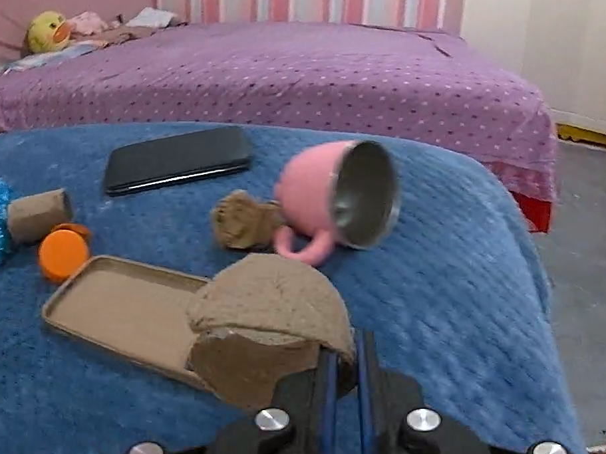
Would the pink mug need a longer hook than the black phone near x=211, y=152 to pull it in to the camera?
no
Does a push to the left in the image carry the black phone away from or toward the pink mug?
away from
If a spotlight sweeping sideways lit the black phone first and then the pink mug, which way was it moving, left or right?
right
